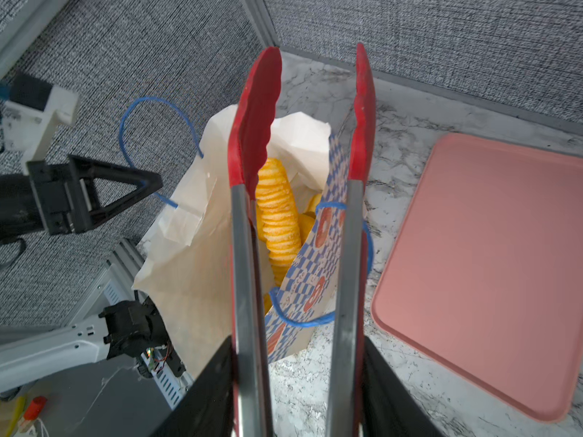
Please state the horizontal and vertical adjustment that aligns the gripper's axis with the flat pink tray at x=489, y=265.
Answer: Right 0.318 m / down 0.169 m.
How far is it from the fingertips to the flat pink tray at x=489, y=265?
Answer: 0.441 m.
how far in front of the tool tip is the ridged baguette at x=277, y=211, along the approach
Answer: 0.256 m.
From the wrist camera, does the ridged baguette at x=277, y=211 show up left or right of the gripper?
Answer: Left.
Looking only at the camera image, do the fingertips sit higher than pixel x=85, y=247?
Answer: No.
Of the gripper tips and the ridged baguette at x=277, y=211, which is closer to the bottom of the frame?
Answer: The gripper tips.
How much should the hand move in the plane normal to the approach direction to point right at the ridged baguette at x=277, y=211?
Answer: Left 0.028 m / down 0.074 m.
